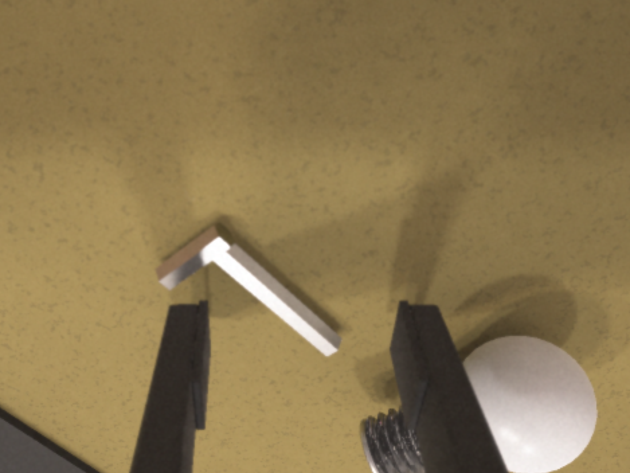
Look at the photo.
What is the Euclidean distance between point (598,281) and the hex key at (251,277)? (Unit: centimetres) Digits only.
7.6
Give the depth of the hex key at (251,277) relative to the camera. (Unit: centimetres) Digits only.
12.7
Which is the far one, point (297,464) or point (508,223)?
point (297,464)
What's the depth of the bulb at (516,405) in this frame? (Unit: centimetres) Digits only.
12.9
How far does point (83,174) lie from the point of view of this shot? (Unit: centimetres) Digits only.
11.6
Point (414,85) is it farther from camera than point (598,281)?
no
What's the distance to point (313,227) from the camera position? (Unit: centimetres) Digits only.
12.7
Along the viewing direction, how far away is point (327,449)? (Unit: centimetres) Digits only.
17.3
